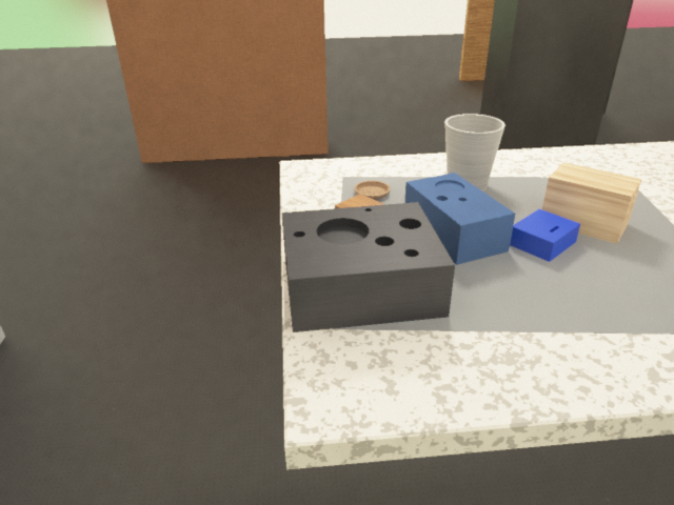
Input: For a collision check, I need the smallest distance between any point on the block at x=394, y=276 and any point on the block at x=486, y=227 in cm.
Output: 2.5
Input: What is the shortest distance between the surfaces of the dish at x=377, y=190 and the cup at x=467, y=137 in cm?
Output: 8.3
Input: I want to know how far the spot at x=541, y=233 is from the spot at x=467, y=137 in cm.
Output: 16.7
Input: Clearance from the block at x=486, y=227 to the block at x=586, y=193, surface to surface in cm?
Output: 7.8
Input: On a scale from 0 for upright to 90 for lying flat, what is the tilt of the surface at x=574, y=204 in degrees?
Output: 0
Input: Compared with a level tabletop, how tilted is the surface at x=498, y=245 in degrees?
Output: 90
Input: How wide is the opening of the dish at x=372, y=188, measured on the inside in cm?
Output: 4.4
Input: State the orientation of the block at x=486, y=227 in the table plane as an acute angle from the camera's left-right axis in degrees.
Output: 68
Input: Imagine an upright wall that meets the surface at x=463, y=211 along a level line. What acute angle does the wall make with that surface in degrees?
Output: 90
